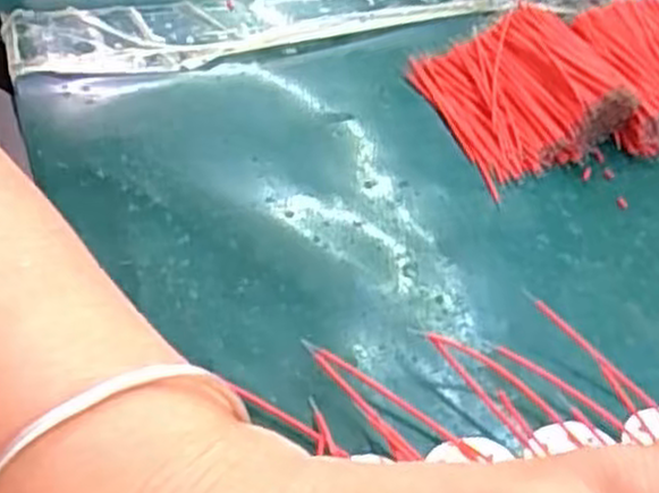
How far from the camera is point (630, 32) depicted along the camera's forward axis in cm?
36.4

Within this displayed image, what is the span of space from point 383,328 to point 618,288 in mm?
83

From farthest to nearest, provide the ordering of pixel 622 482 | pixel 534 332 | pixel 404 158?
pixel 404 158, pixel 534 332, pixel 622 482

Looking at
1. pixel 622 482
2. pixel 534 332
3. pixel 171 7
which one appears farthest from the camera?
pixel 171 7

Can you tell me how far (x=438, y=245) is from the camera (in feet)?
0.98

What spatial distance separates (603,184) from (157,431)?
0.714 ft

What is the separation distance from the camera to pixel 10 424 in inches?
6.55

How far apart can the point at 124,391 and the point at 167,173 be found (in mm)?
141

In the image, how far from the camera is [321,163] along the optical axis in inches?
12.49

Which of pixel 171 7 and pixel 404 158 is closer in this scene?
pixel 404 158

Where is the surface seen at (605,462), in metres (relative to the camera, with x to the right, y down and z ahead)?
(0.051, 0.040, 0.166)

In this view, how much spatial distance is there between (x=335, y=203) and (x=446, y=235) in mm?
40

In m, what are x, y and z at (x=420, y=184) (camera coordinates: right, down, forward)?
(0.033, -0.023, 0.315)

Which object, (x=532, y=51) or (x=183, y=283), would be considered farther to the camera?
(x=532, y=51)

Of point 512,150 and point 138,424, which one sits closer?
point 138,424

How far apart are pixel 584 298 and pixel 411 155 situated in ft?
0.27

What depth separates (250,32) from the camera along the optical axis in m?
0.37

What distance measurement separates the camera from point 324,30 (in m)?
0.37

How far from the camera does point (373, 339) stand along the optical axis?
0.27m

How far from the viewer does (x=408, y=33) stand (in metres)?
0.37

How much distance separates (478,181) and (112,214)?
0.430 ft

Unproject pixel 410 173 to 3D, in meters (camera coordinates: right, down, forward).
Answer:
(0.029, -0.027, 0.317)

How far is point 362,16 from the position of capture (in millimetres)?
379
